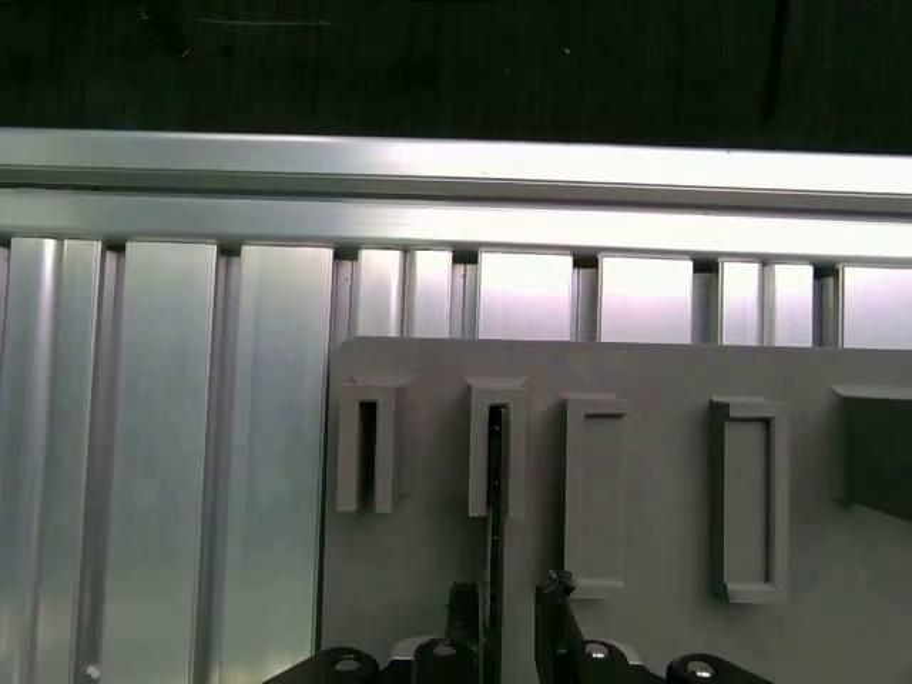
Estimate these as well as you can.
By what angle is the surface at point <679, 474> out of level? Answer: ~1°
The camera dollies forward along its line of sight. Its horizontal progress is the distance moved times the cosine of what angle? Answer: ~89°
